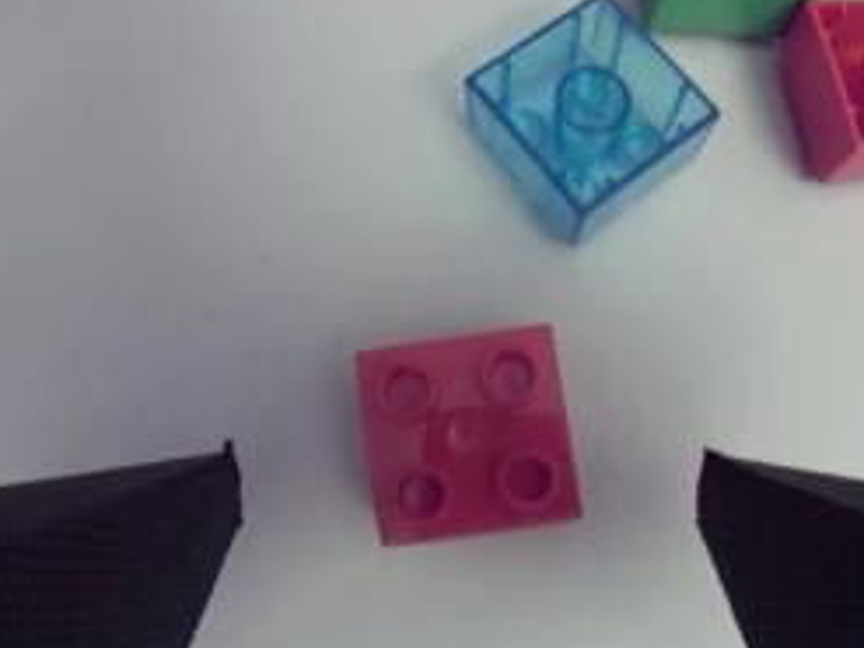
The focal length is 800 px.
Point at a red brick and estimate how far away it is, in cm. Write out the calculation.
Pixel: (470, 436)
Endpoints: (360, 450), (564, 421)
Apparent size = sqrt((564 - 360)^2 + (450 - 421)^2) = 206 px
Physical size ≈ 3.2 cm
Depth = focal length * physical size / apparent size = 800 * 3.2 / 206 = 12.4 cm
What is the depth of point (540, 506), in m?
0.114
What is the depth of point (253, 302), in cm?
14.6
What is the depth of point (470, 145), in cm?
15.3
